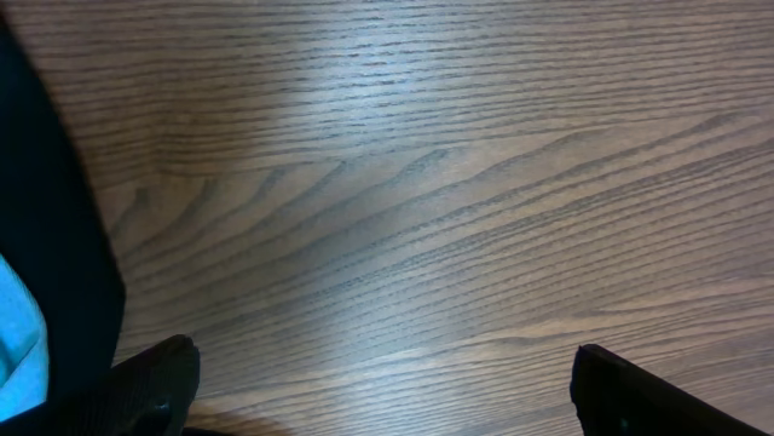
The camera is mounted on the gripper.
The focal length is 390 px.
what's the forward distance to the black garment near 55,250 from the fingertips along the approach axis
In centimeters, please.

7.9

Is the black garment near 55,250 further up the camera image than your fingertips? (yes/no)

yes

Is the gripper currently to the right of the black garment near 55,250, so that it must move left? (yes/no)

yes

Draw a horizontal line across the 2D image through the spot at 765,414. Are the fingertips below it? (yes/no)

no

